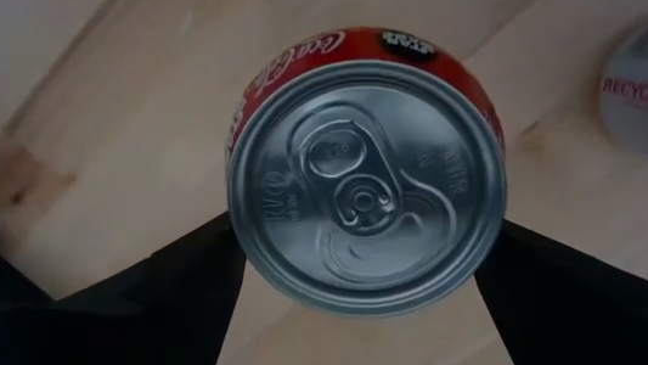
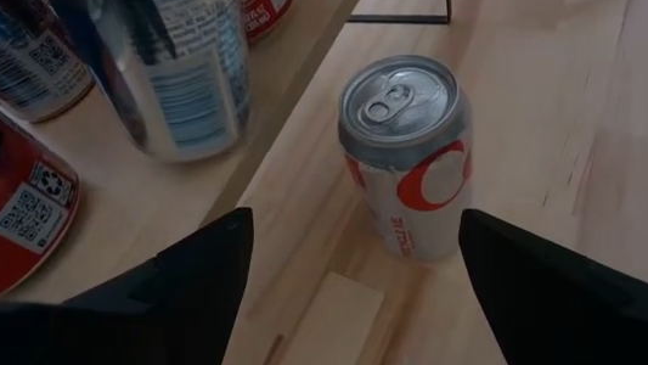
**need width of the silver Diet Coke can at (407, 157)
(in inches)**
2.3 inches

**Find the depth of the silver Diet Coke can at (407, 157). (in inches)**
6.7 inches

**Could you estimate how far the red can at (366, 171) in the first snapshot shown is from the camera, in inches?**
3.0 inches

